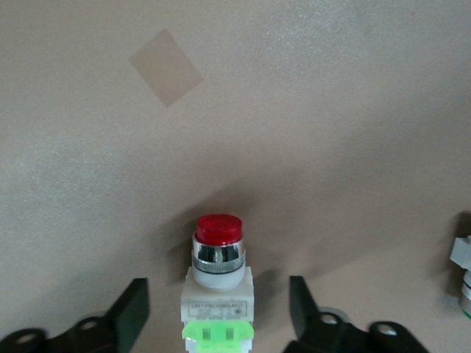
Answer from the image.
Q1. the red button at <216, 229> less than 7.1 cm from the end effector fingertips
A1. Yes.

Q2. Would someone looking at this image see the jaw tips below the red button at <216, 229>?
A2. Yes.

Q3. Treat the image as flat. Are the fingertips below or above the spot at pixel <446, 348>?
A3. Above.

